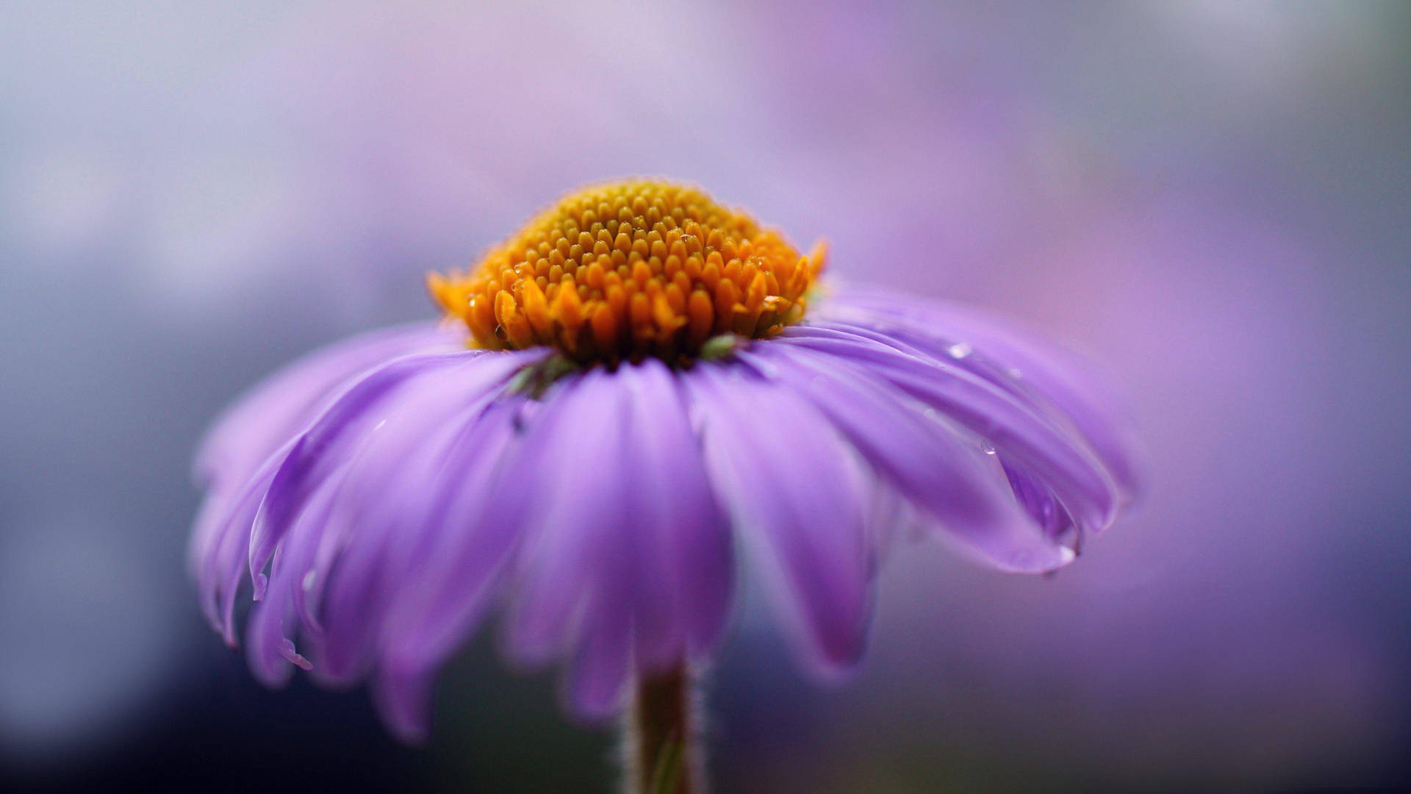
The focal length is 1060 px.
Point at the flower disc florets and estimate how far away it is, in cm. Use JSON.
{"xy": [631, 277], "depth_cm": 5.0}
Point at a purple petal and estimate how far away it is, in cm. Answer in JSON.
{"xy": [984, 418], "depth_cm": 4.2}
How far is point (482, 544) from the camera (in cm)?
3.6
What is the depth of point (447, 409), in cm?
4.3
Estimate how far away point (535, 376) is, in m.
0.047
